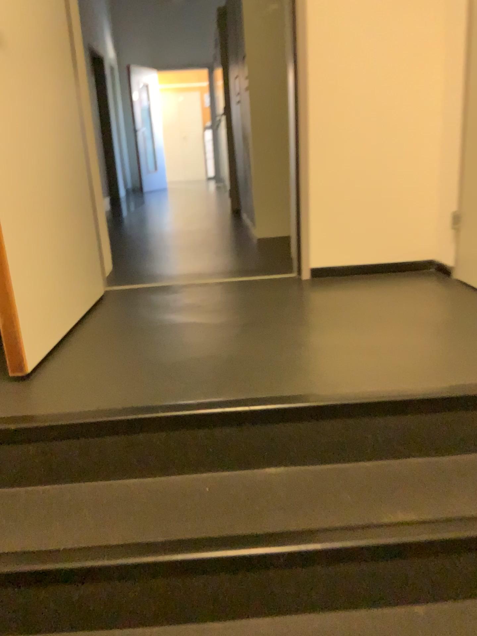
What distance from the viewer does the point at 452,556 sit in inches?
41.4

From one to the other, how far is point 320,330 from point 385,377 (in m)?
0.39

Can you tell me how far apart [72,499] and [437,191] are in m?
1.92

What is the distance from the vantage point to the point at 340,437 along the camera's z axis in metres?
1.27

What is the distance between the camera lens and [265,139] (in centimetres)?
372

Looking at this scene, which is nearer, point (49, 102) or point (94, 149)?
point (49, 102)

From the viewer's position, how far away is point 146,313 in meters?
2.03

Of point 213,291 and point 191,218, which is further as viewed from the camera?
point 191,218

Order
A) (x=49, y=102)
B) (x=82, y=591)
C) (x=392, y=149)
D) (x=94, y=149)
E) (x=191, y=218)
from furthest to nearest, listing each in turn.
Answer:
(x=191, y=218)
(x=94, y=149)
(x=392, y=149)
(x=49, y=102)
(x=82, y=591)

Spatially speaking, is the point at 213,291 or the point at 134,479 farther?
the point at 213,291

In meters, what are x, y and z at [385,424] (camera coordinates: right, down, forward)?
(0.35, 0.27, 1.27)

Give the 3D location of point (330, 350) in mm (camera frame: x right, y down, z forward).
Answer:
(272, 115, 1556)

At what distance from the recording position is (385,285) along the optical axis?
7.30 ft

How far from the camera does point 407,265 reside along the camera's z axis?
2480 millimetres

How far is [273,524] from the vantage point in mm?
1114

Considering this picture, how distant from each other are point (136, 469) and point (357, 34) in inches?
73.8

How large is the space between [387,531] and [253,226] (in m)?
3.08

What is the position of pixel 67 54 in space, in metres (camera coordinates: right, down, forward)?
(-0.63, -0.95, 1.98)

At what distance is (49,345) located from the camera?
163 cm

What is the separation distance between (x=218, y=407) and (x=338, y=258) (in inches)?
52.5

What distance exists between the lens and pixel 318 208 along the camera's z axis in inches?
92.4

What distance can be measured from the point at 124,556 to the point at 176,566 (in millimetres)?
107

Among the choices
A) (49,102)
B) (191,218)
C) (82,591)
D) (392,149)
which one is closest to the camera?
(82,591)
